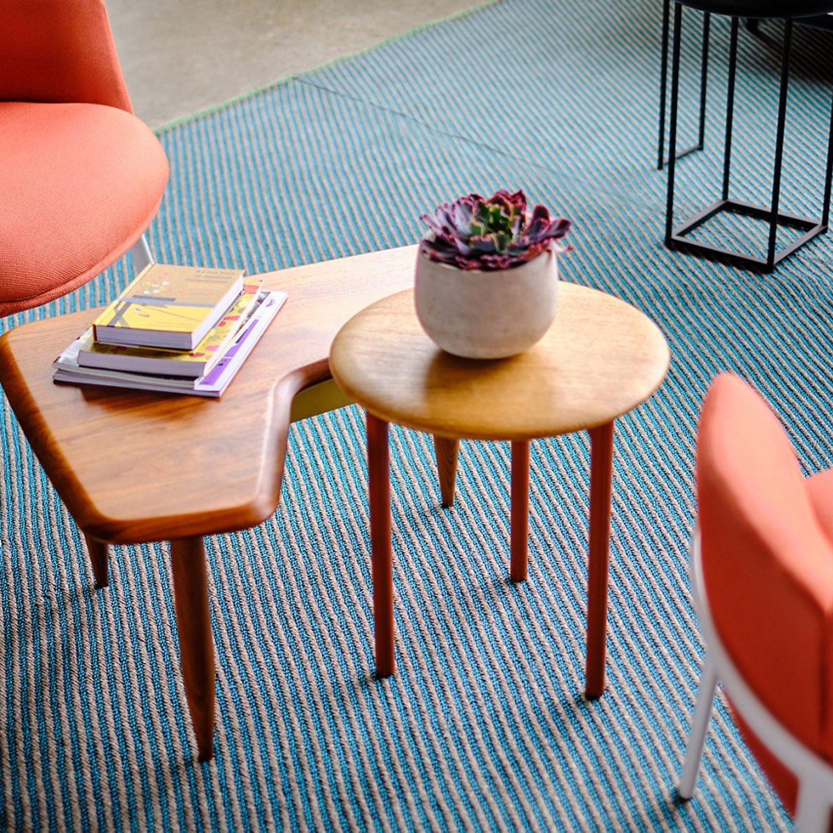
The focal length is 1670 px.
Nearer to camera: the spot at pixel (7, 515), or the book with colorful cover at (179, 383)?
the book with colorful cover at (179, 383)

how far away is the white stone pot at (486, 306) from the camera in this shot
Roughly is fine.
around 6ft

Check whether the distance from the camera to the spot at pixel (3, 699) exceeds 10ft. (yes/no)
no

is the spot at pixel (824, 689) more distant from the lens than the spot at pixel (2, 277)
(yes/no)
no

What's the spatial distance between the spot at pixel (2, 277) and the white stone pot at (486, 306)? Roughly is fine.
around 3ft

